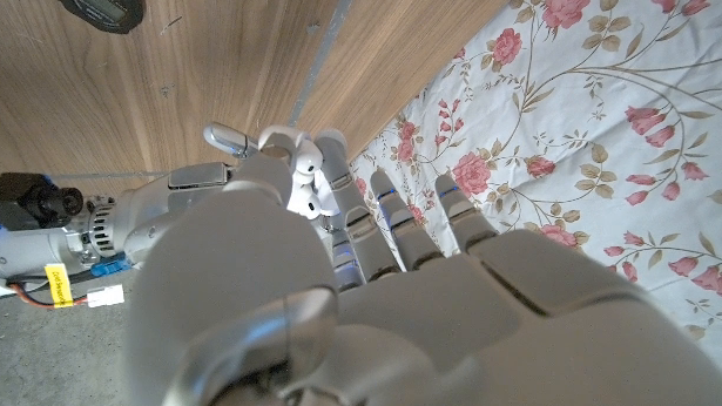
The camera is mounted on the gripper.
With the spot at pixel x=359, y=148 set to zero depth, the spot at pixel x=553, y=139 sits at -32.9 centimetres.
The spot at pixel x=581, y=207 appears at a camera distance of 40.3 centimetres.
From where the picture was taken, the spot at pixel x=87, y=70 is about 31.8 centimetres away.
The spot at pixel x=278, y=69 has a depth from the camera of 41.4 centimetres.
